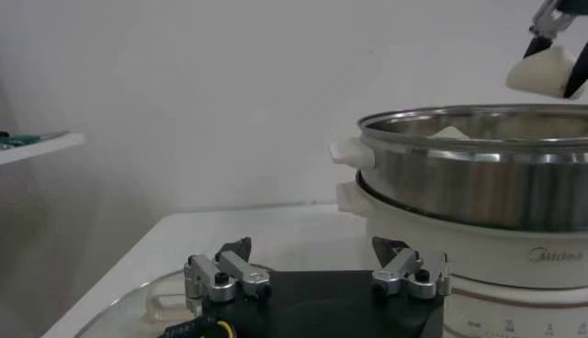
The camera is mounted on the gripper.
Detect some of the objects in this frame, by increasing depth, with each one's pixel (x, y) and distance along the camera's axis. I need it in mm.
stainless steel steamer pot: [517, 167]; 228 mm
white electric cooker: [496, 189]; 238 mm

